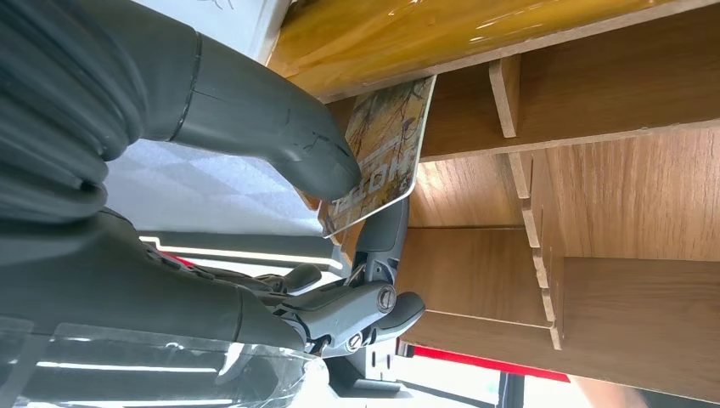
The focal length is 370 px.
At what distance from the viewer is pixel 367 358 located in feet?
3.849

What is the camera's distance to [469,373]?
3215mm

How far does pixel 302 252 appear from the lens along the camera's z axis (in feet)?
11.933

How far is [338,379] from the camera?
43.53 inches

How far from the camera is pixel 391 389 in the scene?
1247 millimetres
